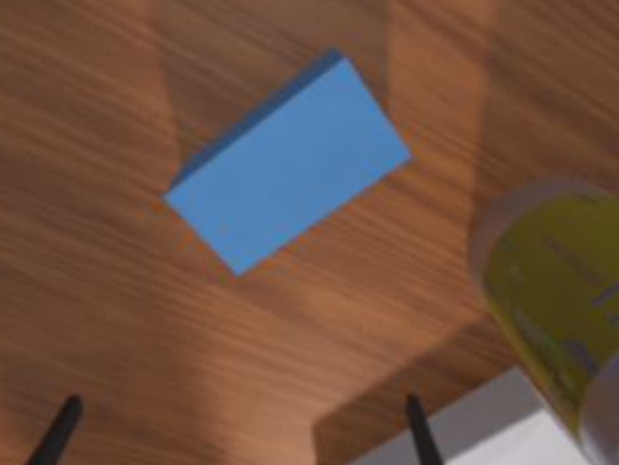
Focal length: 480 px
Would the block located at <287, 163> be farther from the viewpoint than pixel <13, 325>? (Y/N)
N
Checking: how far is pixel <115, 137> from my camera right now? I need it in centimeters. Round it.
14 centimeters
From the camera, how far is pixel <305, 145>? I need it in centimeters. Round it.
12 centimeters
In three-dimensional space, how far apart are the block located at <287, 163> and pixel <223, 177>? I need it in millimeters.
17 millimeters
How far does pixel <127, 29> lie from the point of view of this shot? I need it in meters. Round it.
0.13 meters
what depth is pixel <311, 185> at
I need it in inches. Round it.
5 inches
